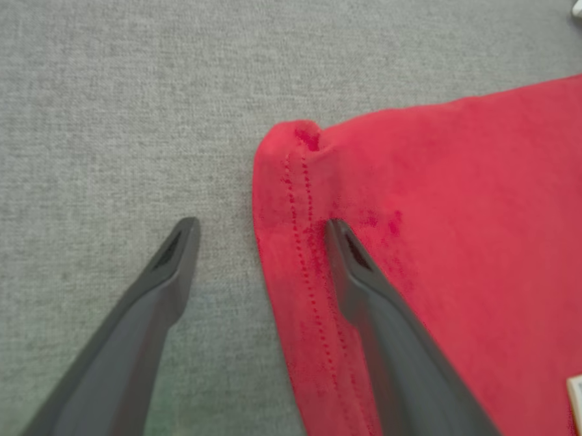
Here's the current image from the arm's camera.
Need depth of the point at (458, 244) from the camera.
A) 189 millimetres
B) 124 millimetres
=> B
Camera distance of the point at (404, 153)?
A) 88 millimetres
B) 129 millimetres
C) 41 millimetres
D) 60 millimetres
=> B
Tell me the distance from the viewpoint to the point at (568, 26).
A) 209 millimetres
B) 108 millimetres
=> A
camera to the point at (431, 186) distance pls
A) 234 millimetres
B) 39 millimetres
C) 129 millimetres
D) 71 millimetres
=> C
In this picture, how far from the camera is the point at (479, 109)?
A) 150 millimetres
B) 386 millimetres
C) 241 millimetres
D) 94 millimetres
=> A
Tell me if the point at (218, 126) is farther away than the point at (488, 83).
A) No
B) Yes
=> A
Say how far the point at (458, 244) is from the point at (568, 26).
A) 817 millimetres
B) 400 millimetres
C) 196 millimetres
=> C
